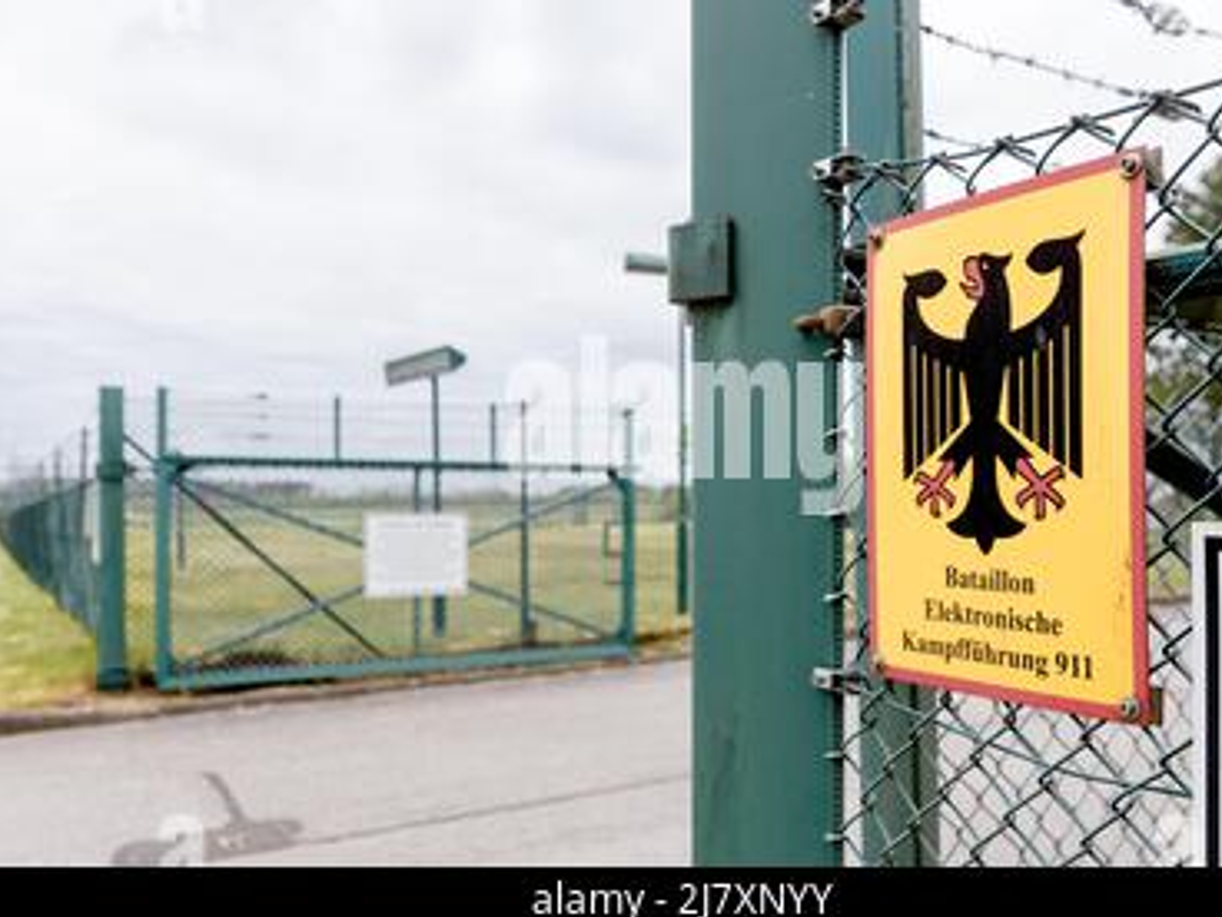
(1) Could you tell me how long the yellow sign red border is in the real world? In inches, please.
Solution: About 16.1 inches.
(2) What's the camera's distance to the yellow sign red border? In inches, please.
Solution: About 46.5 inches.
